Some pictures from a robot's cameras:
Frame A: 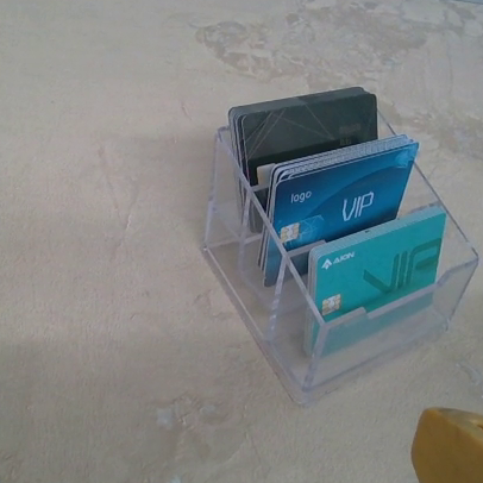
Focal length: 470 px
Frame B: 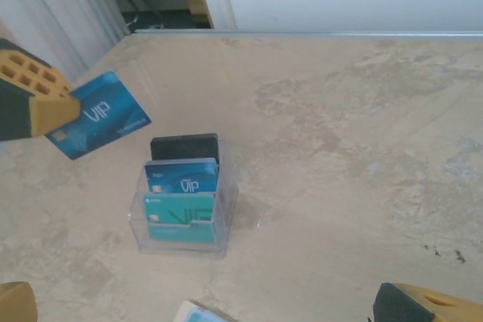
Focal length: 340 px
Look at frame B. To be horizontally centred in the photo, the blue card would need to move right.
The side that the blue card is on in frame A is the right.
